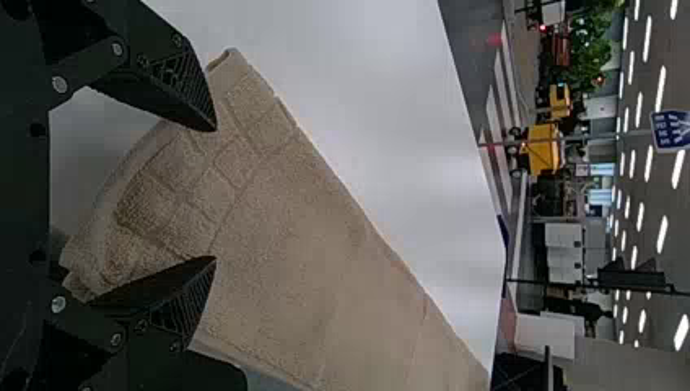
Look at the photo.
Need the closer of the point at (355,277) and the point at (653,206) to the camera.
Answer:
point at (355,277)
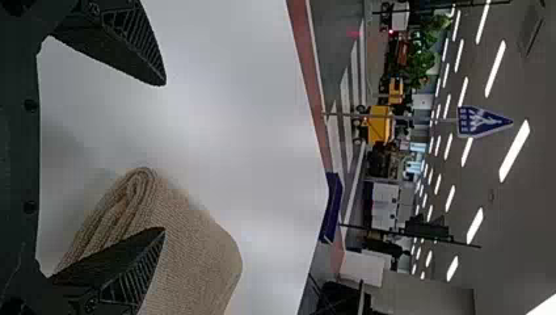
Need the closer of the point at (198,45) and the point at (544,205) to the camera.
Answer:
point at (198,45)
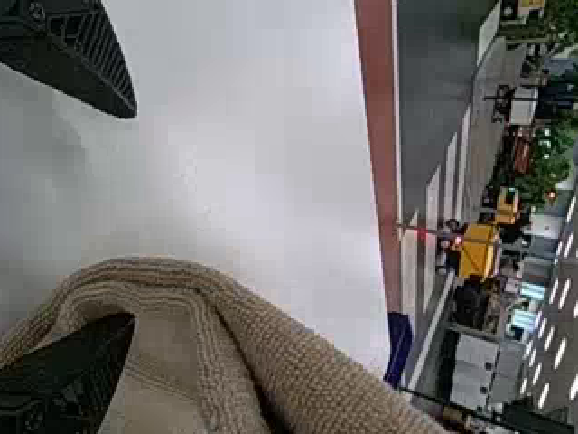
Need the closer of the point at (313,283) and the point at (421,172) to the camera.
Answer:
point at (313,283)
